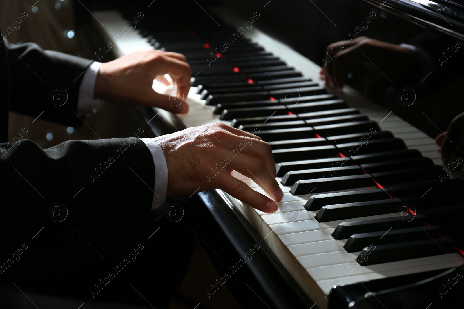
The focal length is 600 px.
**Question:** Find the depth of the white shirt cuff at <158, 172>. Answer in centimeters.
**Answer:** 67.6 cm

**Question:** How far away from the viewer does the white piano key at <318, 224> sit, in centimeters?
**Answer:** 62.4 cm

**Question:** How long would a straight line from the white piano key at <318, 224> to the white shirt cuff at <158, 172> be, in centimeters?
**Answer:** 18.9 cm

